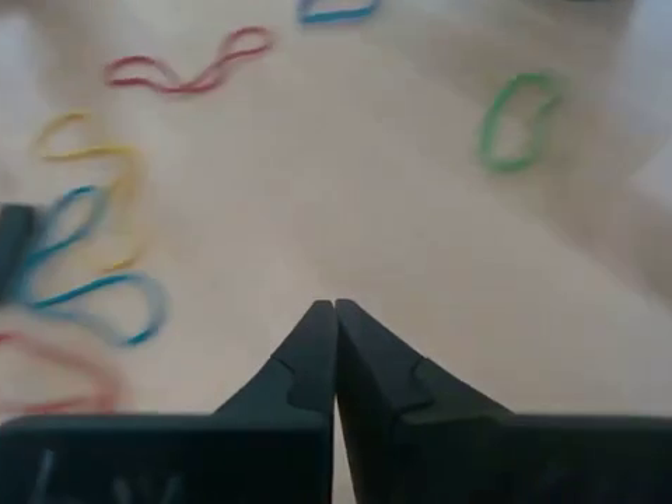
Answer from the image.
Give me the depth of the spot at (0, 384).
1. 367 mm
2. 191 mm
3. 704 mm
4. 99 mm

2

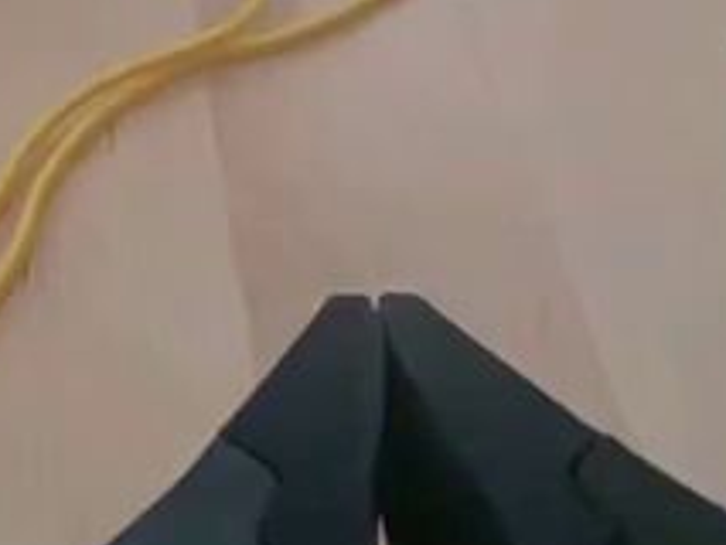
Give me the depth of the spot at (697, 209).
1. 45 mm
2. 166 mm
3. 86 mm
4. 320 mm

2

